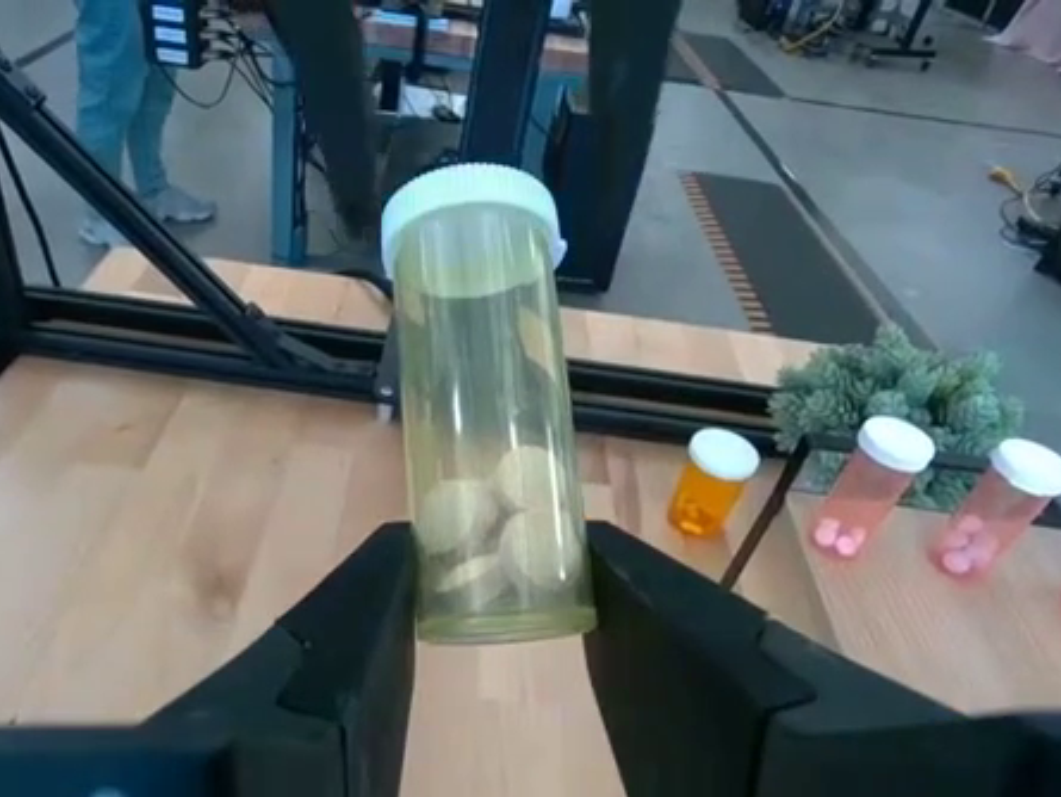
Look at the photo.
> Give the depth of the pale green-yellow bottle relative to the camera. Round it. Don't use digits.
Ten centimetres
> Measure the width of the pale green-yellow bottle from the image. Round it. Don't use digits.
Two centimetres
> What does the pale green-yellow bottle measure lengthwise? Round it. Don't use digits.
Seven centimetres
